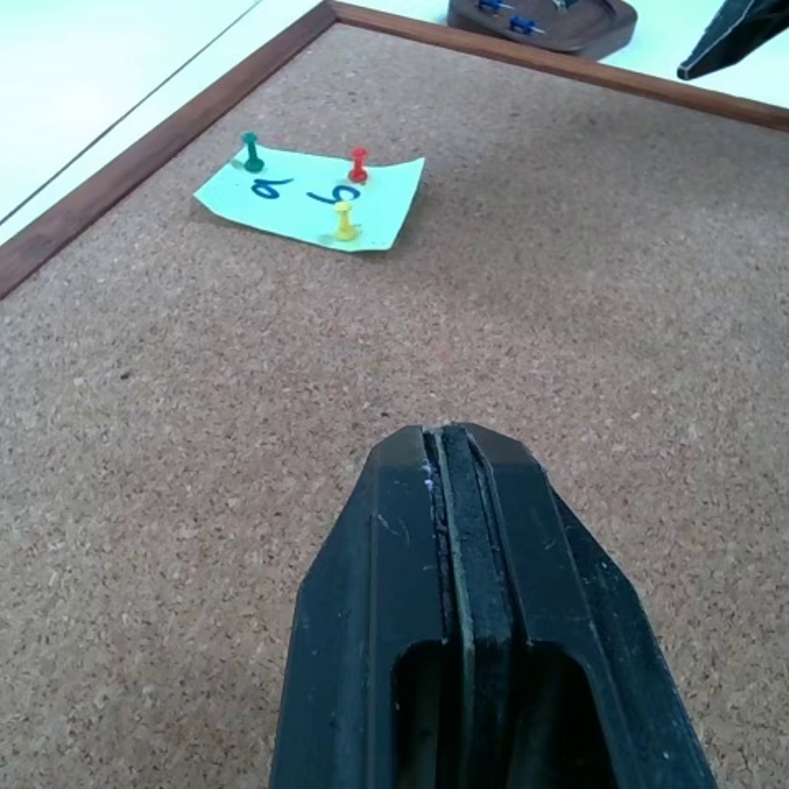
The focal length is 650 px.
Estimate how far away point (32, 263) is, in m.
0.222
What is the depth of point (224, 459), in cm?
17.7
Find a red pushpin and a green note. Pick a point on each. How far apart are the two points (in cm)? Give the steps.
Red pushpin: at (357, 176), depth ≈ 25.7 cm
Green note: at (288, 198), depth ≈ 24.8 cm
Offset in the image plane ≈ 2.9 cm
Depth offset = 25.7 − 24.8 = 0.9 cm
Total distance = √(offset in the image plane² + depth offset²) = √(2.9² + 0.9²) = 3.0 cm
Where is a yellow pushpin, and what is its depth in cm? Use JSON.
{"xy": [346, 230], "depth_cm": 23.5}
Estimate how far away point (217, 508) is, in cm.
16.8
